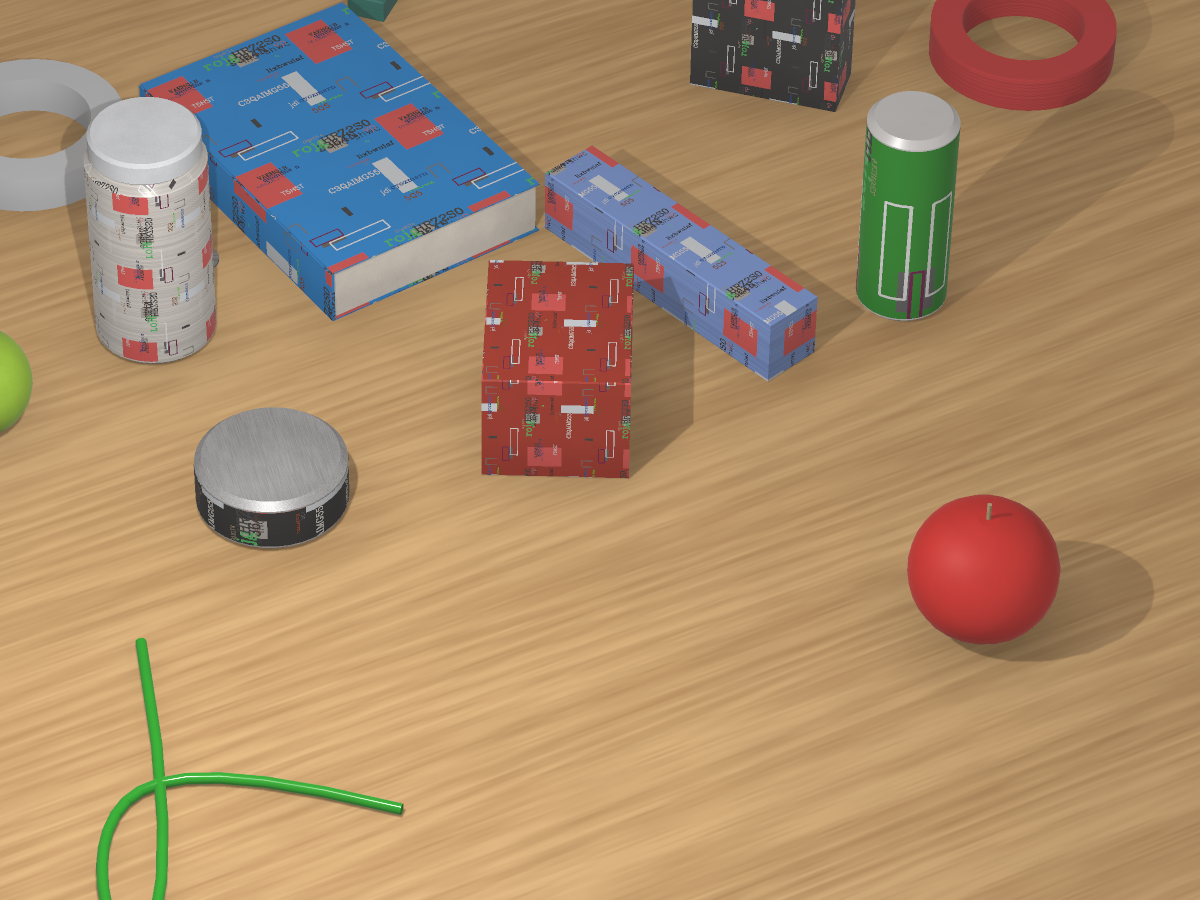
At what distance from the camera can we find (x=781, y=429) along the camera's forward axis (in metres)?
2.711

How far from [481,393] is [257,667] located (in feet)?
0.663

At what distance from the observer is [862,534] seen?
2648 millimetres

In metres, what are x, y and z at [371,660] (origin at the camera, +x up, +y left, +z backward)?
(-0.113, 0.122, -2.570)

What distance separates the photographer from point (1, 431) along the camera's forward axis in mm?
2682

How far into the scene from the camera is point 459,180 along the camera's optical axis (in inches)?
110.77

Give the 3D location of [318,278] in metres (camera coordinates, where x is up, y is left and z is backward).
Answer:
(0.099, 0.162, -2.767)

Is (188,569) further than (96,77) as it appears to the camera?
No

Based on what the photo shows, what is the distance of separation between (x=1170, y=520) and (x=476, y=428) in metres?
0.392

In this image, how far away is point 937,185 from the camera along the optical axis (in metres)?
2.713

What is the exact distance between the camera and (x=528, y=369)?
2.638 meters

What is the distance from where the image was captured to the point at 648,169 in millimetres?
2881

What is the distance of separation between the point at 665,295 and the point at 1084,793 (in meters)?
0.438

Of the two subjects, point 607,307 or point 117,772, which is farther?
point 607,307

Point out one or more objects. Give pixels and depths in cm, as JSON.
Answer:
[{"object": "can", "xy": [271, 477], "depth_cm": 262.4}]

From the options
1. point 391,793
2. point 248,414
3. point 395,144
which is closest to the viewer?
point 391,793

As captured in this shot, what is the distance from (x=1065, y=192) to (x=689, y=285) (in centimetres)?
26.3

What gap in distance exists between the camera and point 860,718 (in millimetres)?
2543
